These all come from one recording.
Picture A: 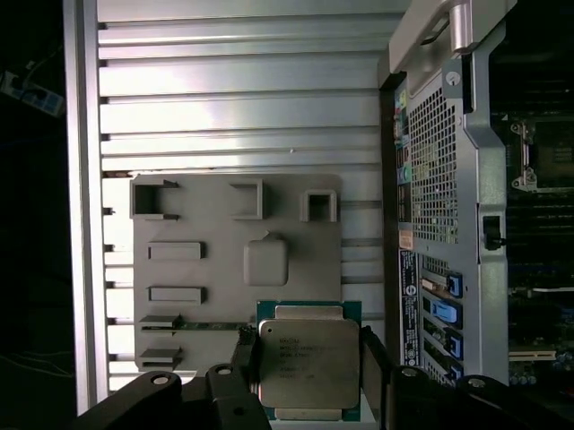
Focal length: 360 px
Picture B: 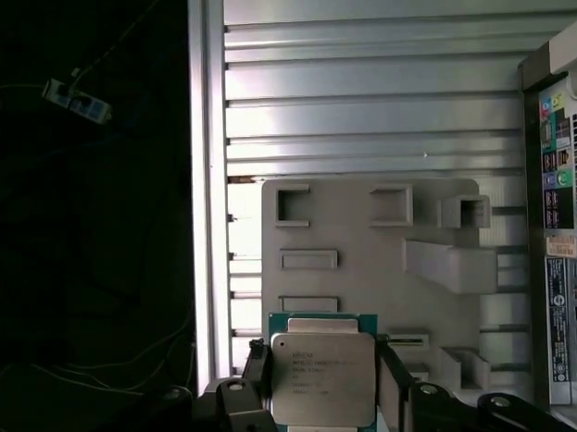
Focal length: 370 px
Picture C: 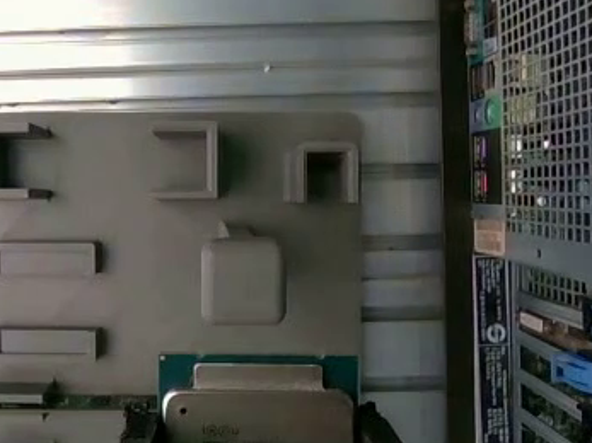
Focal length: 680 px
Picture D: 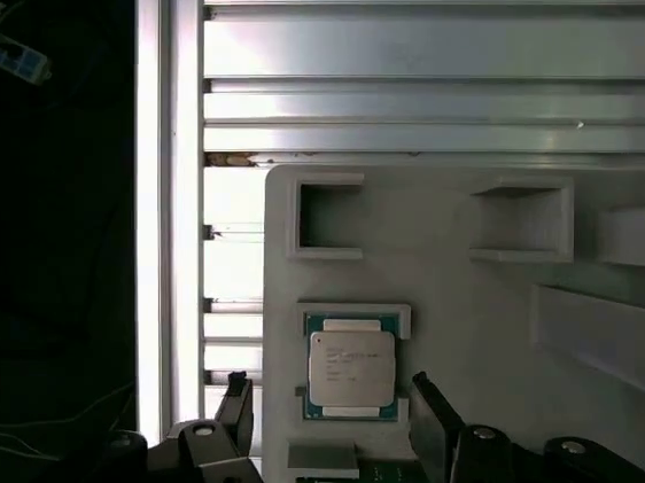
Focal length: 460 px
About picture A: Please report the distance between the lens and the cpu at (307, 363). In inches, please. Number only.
6
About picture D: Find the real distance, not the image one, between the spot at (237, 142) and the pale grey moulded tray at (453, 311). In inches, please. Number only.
6
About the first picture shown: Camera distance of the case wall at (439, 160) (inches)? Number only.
10
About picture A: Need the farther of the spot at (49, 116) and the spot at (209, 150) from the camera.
spot at (49, 116)
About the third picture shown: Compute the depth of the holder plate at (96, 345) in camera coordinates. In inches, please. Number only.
14
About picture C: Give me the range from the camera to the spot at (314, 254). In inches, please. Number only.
15
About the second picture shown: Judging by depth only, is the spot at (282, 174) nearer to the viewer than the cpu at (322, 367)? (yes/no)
No
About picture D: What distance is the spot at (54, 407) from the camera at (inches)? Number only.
42
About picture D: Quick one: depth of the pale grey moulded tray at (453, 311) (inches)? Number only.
10
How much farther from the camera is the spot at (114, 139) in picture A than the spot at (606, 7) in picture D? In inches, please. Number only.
5
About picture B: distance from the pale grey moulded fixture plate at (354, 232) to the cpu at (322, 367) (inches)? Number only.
9
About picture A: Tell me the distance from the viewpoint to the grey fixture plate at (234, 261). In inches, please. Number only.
15
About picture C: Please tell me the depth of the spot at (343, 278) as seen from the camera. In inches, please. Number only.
15
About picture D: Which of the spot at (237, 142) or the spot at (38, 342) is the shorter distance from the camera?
spot at (237, 142)
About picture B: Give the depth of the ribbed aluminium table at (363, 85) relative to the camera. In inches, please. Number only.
15
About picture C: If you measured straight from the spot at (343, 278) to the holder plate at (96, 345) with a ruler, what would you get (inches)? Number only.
5
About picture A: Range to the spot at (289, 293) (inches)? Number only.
15
